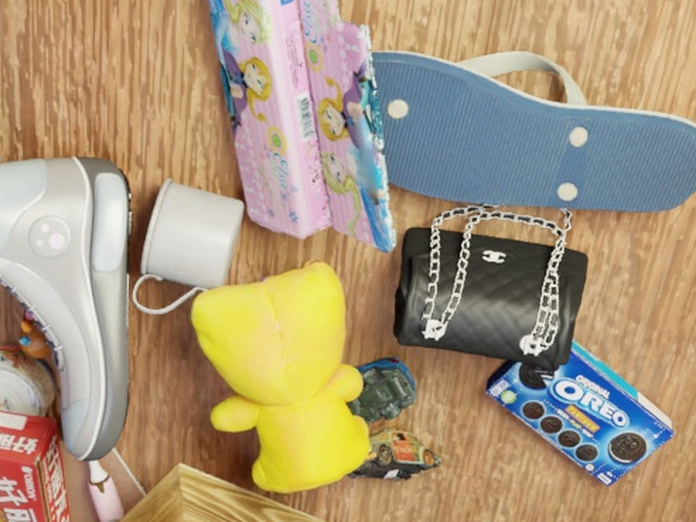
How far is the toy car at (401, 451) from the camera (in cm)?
118.3
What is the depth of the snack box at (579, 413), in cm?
114.0
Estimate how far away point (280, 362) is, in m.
1.04
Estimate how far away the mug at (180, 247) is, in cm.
108.2
